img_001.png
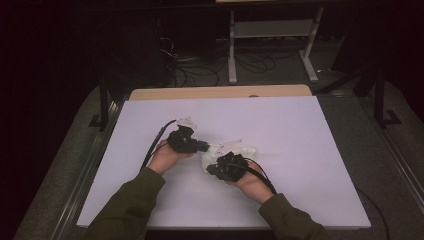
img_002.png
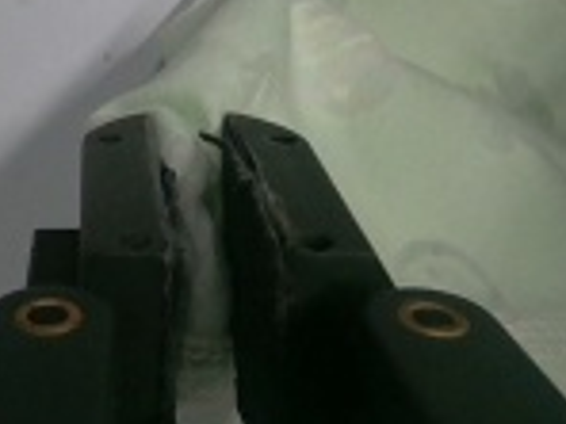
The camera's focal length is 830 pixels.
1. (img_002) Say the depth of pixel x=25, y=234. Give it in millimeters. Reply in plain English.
I'd estimate 141 mm.
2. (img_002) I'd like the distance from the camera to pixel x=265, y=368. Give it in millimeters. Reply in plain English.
Roughly 79 mm from the viewpoint.
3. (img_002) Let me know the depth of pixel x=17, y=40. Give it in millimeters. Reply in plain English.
About 153 mm from the camera.
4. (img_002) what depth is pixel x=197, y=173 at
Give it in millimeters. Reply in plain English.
I'd estimate 93 mm.
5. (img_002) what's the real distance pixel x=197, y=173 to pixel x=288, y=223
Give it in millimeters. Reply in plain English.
Around 18 mm, point to point.
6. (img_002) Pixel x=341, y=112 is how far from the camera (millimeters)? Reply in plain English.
Pixel x=341, y=112 sits about 110 mm away.
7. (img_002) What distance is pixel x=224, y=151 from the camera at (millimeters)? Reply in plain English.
It's roughly 92 mm from the lens.
